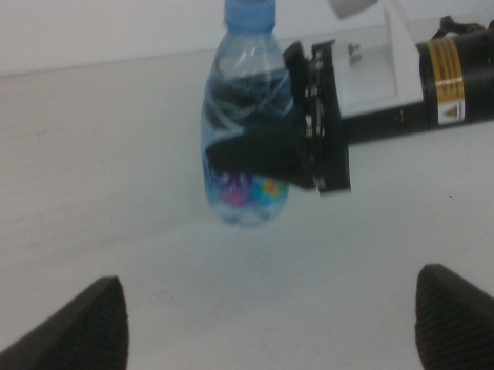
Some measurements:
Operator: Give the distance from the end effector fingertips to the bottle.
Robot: Estimated at 176 mm.
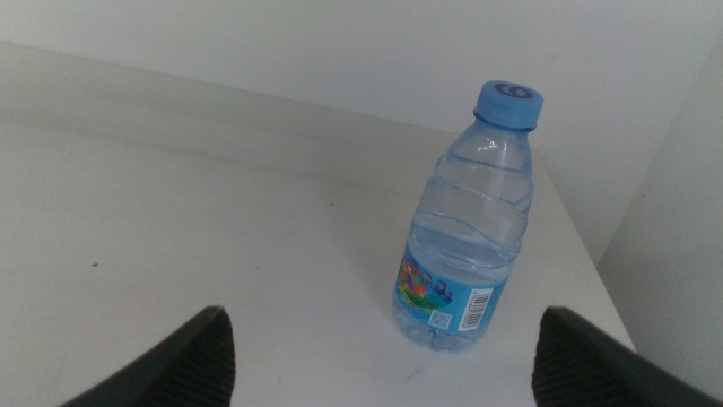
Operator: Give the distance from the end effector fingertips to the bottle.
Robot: Estimated at 157 mm.
